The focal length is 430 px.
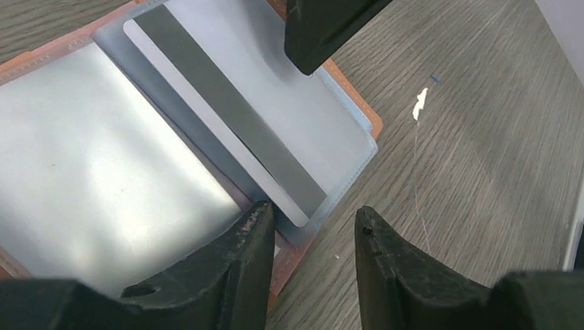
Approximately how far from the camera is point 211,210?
0.137m

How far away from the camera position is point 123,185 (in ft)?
0.408

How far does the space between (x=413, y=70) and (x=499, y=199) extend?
0.321ft

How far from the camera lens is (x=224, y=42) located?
0.497 ft

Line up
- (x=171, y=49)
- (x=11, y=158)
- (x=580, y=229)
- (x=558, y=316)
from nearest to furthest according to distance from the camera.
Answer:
(x=558, y=316), (x=11, y=158), (x=171, y=49), (x=580, y=229)

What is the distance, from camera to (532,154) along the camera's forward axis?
0.304 meters

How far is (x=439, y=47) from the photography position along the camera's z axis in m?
0.269

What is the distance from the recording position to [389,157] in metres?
0.206

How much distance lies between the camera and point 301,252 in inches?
6.16

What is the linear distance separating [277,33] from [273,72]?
19mm

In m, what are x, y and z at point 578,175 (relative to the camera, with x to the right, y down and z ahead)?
(0.243, 0.009, 0.344)

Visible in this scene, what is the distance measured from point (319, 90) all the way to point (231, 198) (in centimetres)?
5.9

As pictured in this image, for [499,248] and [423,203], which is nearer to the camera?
[423,203]

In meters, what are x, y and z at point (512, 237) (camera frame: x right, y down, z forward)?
(0.136, 0.045, 0.253)

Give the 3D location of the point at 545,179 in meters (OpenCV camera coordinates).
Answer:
(0.189, 0.011, 0.305)

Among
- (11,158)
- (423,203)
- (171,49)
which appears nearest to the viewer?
(11,158)

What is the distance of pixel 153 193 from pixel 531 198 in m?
0.257

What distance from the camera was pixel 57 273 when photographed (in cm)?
10.9

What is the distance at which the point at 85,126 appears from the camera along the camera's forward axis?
0.123 metres

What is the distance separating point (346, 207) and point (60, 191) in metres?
0.107

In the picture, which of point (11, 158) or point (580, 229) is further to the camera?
point (580, 229)

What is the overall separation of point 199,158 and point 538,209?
0.817 ft

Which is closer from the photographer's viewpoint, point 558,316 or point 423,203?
point 558,316
